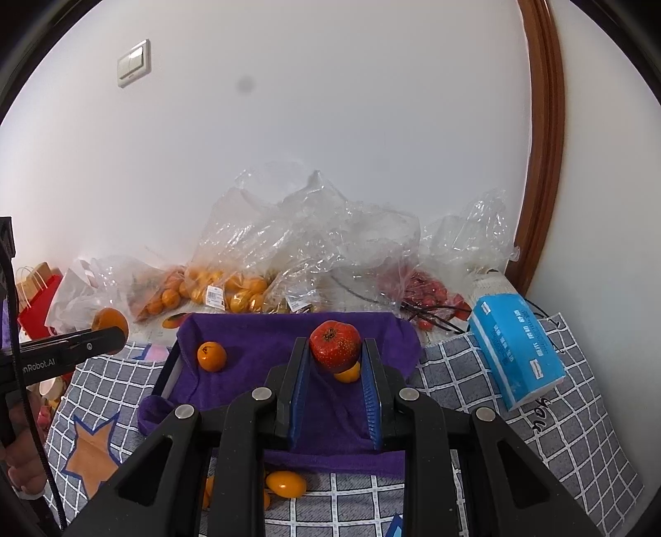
| camera distance difference the small orange at column 212, row 356 vs the red fruit at column 334, row 346 (centimetres) | 19.4 |
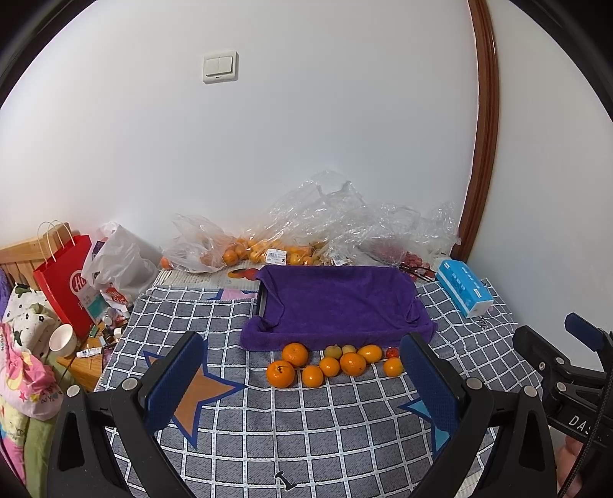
| camera distance difference the spot at pixel column 162, row 206 vs the grey checked bedspread at column 306, row 421 (centimetres) | 31.4 |
